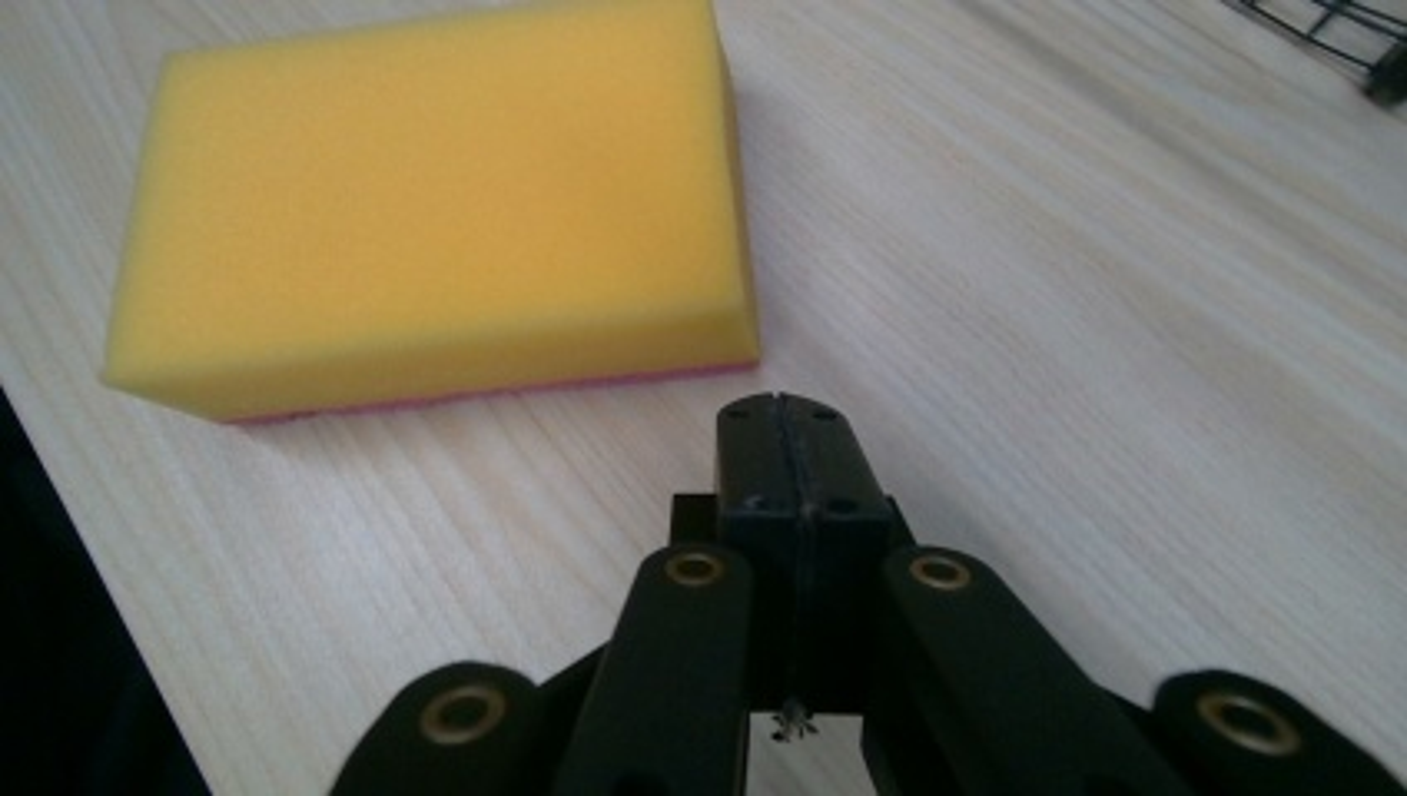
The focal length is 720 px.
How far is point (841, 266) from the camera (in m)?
0.144
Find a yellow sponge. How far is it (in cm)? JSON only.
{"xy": [436, 207], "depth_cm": 12.2}
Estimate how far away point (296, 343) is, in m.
0.117
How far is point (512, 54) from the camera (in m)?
0.130
